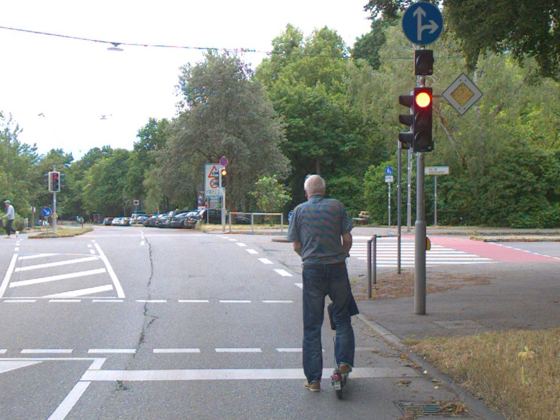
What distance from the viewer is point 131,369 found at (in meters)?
8.37

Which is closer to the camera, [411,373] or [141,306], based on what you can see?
[411,373]

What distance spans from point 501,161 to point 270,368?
36083mm

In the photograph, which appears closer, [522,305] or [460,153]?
[522,305]

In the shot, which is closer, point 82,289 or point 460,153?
point 82,289

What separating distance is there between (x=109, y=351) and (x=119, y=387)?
6.37 ft

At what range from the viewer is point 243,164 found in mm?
50899

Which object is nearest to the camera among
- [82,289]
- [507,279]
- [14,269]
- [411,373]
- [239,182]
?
[411,373]

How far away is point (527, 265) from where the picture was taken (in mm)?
22122

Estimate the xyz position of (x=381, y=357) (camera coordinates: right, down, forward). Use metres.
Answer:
(1.09, 1.52, 9.22)

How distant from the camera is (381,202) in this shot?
4789cm

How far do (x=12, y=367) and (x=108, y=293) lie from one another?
6875mm

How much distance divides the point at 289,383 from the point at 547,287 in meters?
9.17

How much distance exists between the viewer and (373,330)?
435 inches

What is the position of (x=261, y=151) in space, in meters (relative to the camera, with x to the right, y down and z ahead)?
(-1.12, -3.37, 51.91)

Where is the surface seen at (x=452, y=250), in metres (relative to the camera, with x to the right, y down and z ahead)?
(5.44, 1.24, 27.09)

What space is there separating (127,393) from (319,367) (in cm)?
165

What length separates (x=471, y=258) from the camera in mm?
24642

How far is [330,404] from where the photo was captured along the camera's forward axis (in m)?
7.06

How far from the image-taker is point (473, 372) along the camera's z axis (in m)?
7.37

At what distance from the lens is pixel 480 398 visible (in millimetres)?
6941

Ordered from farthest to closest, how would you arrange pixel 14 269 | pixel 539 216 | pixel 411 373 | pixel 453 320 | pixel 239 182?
pixel 239 182 > pixel 539 216 > pixel 14 269 > pixel 453 320 > pixel 411 373

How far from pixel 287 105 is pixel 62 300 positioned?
5053 centimetres
